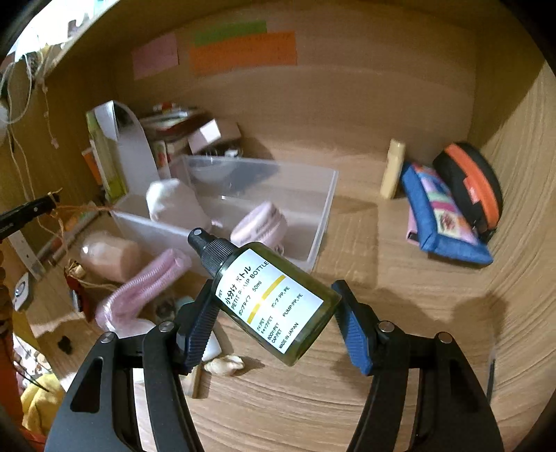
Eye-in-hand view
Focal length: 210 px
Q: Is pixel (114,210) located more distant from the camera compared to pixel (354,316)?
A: yes
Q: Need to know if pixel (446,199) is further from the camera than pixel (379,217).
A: no
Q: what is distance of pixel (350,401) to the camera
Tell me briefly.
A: Close to 12.7 cm.
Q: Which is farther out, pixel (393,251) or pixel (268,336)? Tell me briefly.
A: Pixel (393,251) is deeper.
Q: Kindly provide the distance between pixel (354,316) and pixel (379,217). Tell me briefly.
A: Just about 25.7 cm.
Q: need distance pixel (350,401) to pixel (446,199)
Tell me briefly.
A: Roughly 25.7 cm in a straight line.
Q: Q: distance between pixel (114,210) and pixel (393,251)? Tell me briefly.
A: 36.2 cm or so.
